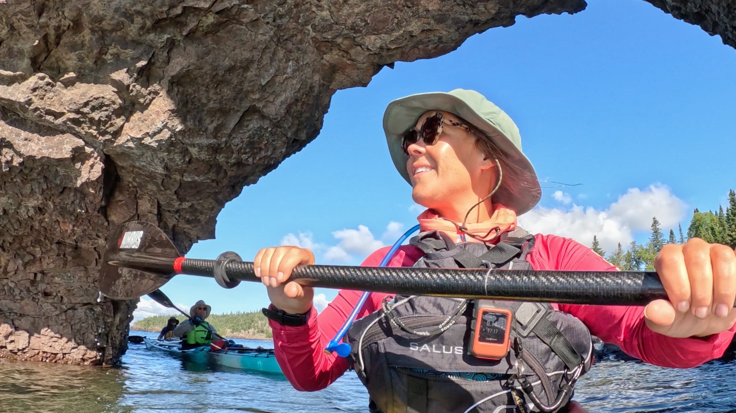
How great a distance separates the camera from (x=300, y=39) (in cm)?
783

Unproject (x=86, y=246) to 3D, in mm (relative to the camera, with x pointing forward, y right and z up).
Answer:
(8695, -4488, -657)

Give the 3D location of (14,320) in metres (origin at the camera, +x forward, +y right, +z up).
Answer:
(9.18, -5.92, -1.93)

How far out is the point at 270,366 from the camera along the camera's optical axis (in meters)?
10.6

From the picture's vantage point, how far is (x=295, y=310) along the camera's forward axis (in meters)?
1.85

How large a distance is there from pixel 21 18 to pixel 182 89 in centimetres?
195

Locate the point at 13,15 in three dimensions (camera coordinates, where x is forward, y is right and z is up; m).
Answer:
(6.77, -4.31, 2.32)

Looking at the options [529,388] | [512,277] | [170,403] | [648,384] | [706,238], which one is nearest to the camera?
[512,277]

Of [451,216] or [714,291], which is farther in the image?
[451,216]

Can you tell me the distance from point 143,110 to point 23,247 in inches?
134

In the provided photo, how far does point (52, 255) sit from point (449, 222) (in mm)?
8640

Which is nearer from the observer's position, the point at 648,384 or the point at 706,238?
the point at 648,384

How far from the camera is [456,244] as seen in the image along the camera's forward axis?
2144mm

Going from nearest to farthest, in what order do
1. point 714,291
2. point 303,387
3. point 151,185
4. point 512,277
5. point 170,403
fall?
1. point 714,291
2. point 512,277
3. point 303,387
4. point 170,403
5. point 151,185

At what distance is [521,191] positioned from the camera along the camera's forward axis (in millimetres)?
2453

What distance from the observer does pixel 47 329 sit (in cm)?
921

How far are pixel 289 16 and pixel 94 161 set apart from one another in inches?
135

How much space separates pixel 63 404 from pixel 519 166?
481cm

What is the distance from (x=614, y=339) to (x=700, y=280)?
89cm

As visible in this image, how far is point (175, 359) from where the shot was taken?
13526 millimetres

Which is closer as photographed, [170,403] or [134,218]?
[170,403]

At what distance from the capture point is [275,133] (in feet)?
27.9

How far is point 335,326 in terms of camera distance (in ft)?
7.44
